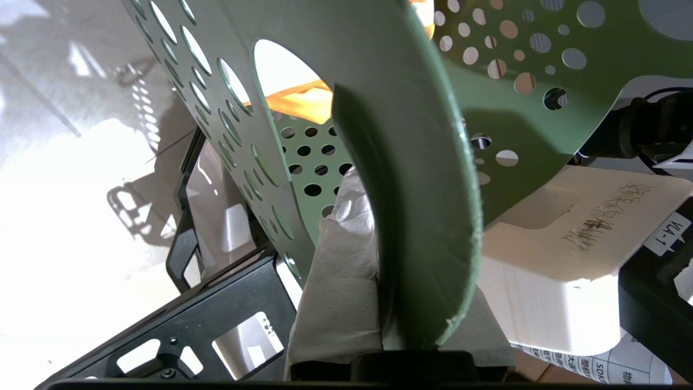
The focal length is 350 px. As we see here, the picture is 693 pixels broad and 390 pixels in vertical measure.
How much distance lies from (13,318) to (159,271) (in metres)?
0.249

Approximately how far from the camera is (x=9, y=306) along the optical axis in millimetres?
627

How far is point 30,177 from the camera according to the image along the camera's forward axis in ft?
1.982

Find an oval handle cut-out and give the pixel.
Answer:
[282, 76]

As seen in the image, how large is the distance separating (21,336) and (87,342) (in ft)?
0.347

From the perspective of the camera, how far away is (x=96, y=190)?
657mm

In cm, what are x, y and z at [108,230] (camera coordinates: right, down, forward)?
(-47.5, 6.8, 68.2)

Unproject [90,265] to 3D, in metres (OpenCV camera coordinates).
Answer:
(-0.512, 0.138, 0.680)

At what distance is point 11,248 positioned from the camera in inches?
24.10

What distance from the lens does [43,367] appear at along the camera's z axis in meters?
0.670

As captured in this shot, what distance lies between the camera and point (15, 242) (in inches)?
24.17

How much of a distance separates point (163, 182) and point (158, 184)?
15mm

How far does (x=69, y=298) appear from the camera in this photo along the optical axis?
0.673 meters

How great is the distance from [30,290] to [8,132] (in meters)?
0.288

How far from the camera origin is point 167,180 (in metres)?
0.698
